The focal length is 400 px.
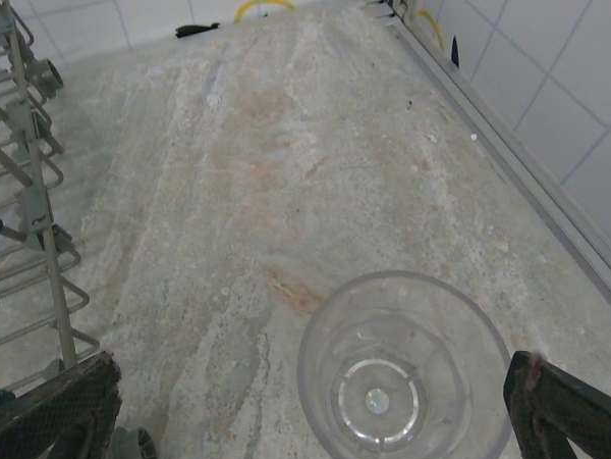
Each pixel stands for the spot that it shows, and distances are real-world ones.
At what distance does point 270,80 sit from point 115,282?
227 millimetres

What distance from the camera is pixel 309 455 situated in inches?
8.56

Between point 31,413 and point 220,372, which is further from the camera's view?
point 220,372

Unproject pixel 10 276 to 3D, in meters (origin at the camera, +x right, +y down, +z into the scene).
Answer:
(-0.209, 0.034, 0.279)

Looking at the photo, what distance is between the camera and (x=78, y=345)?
0.828ft

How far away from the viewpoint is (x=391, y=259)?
0.276 meters

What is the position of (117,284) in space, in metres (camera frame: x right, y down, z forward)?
(-0.130, 0.038, 0.274)

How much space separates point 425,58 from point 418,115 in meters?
0.081

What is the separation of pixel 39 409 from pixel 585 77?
37.8cm

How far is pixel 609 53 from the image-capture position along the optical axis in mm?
279

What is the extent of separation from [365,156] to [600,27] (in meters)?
0.186

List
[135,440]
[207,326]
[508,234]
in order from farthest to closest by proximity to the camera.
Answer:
[508,234] > [207,326] > [135,440]

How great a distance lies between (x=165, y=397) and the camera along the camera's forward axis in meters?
0.235

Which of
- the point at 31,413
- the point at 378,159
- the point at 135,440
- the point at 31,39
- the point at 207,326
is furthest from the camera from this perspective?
the point at 31,39

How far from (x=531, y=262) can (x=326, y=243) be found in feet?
0.462

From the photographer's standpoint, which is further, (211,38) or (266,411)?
(211,38)

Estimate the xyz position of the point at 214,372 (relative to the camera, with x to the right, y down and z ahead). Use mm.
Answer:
(-55, 87, 242)

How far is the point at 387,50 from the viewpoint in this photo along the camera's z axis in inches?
15.45

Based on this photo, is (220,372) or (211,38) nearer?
(220,372)

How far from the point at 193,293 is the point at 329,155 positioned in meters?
0.151

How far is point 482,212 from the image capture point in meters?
0.293

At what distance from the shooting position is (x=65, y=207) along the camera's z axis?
0.309 meters

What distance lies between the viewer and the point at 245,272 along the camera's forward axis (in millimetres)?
275
